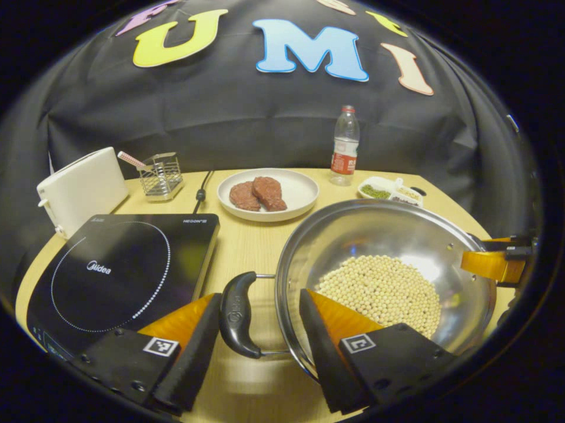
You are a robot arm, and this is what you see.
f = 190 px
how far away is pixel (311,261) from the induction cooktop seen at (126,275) Just about 20.9 centimetres.
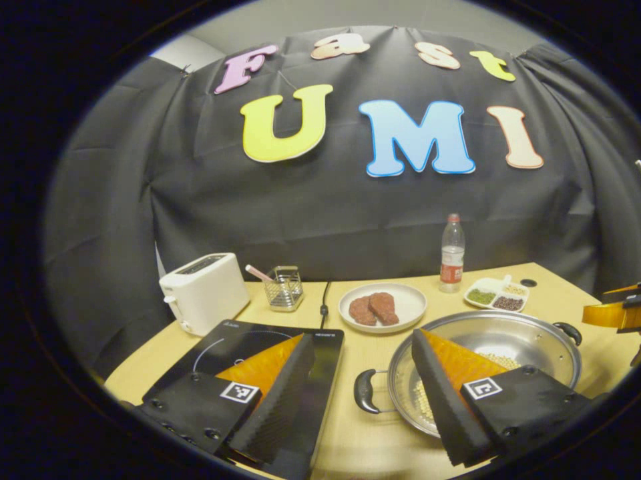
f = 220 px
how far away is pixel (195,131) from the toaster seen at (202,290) Just about 77.9 centimetres.
